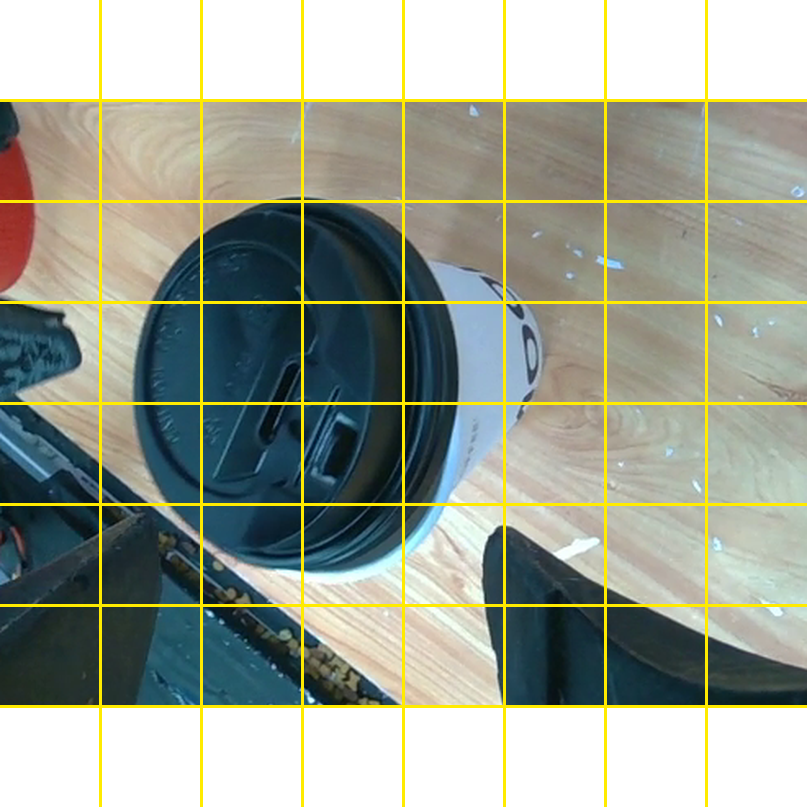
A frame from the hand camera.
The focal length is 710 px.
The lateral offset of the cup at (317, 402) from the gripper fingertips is 1 mm left.
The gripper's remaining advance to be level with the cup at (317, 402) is 22 mm.
